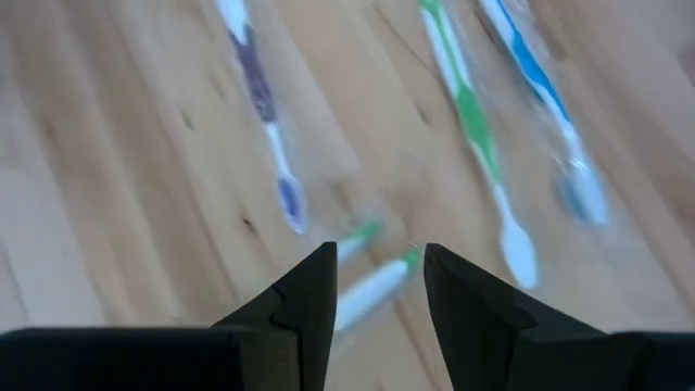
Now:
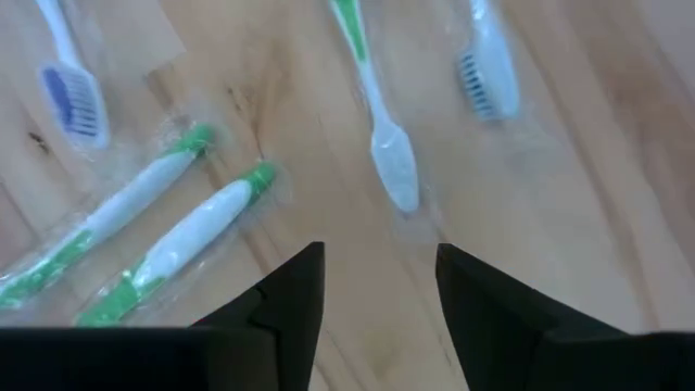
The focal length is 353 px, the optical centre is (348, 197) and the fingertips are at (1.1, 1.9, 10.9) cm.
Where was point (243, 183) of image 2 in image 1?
[401, 261]
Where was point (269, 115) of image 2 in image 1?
[420, 214]
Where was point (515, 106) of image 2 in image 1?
[605, 218]
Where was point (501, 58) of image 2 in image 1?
[592, 185]
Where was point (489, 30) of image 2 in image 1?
[583, 167]
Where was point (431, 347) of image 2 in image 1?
out of view
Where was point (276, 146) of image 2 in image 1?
[423, 236]
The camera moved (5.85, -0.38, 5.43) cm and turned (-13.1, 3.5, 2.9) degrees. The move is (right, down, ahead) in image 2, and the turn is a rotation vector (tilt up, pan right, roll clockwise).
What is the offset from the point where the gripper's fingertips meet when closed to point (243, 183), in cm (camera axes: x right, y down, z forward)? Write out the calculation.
Same point in image 1: (401, 261)
Lens distortion: small
Without the rotation = (401, 261) rotated by (13.1, -3.5, -2.9) degrees = (380, 177)
Parallax in x = 380 - 243 = 137 px
Pixels from centre = 380 - 348 = 32 px
Depth = (focal length * move right - pixels from centre * move ahead) / parallax = (353 * 5.85 - 32 * 5.43) / 137 = (2065.05 - 173.76) / 137 = 1891.29 / 137 = 13.8 cm
Right of the camera = (x - centre x) * depth / focal length = (243 - 348) * 13.8 / 353 = -4.1 cm
Down from the camera = (y - centre y) * depth / focal length = (183 - 197) * 13.8 / 353 = -0.5 cm
Offset = (right, down, depth) - fingertips = (-4.1, -0.5, 13.8) - (1.1, 1.9, 10.9) = (-5.2, -2.4, 2.9) cm
Between the fingers? no
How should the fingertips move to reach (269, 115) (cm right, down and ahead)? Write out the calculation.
Same point in image 1: (420, 214)
Lens distortion: small
Without the rotation = (420, 214) rotated by (13.1, -3.5, -2.9) degrees = (397, 130)
Parallax in x = 397 - 269 = 128 px
Pixels from centre = 397 - 348 = 49 px
Depth = (focal length * move right - pixels from centre * move ahead) / parallax = (353 * 5.85 - 49 * 5.43) / 128 = (2065.05 - 266.07) / 128 = 1798.98 / 128 = 14.1 cm
Right of the camera = (x - centre x) * depth / focal length = (269 - 348) * 14.1 / 353 = -3.2 cm
Down from the camera = (y - centre y) * depth / focal length = (115 - 197) * 14.1 / 353 = -3.3 cm
Offset = (right, down, depth) - fingertips = (-3.2, -3.3, 14.1) - (1.1, 1.9, 10.9) = (-4.3, -5.2, 3.2) cm
Between the fingers? no
